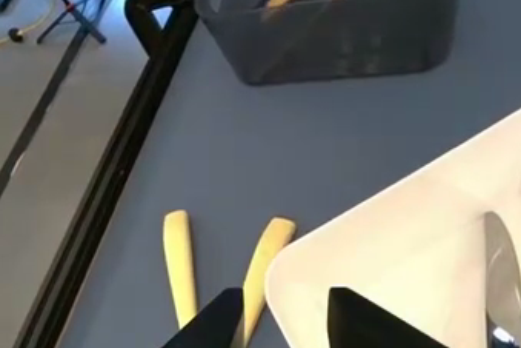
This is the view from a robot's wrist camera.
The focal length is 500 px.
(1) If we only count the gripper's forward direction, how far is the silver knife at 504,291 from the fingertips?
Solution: 150mm along the approach axis.
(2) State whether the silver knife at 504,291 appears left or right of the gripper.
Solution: The silver knife at 504,291? right.
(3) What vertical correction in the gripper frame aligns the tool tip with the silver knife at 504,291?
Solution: It's 75mm down in the gripper's frame.
